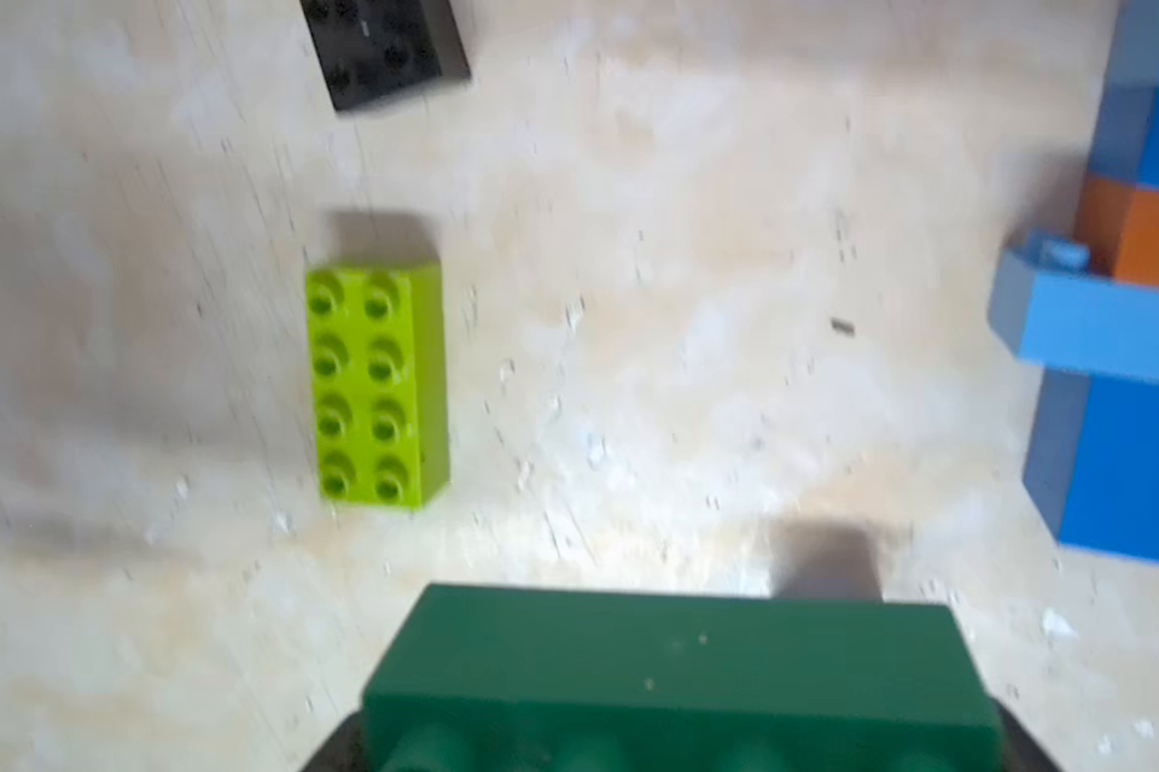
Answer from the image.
Q1. Check the length of the lime oblong plastic brick near (373, 309).
(A) 12.1 centimetres
(B) 6.2 centimetres
A1. B

Q2. What's the actual width across the lime oblong plastic brick near (373, 309)?
(A) 3.7 centimetres
(B) 2.5 centimetres
A2. A

Q3. Looking at this photo, what's the depth of the lime oblong plastic brick near (373, 309)?
(A) 21.8 centimetres
(B) 213.4 centimetres
(C) 99.7 centimetres
(D) 46.6 centimetres
A3. A

